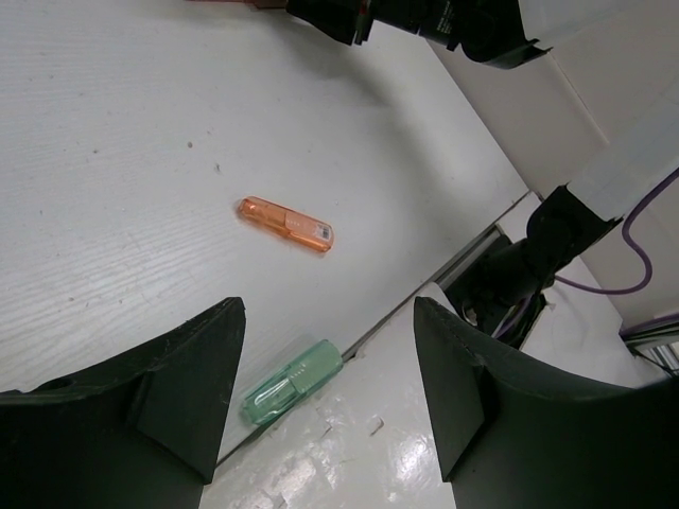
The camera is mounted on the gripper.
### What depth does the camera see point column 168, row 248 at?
11.0 inches

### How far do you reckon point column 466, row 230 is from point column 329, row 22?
11.7 inches

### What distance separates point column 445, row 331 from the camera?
4.1 inches

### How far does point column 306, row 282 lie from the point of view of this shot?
13.4 inches

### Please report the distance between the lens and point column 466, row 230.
21.0 inches

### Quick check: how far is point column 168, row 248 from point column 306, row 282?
4.3 inches

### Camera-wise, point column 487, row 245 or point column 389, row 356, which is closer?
point column 389, row 356

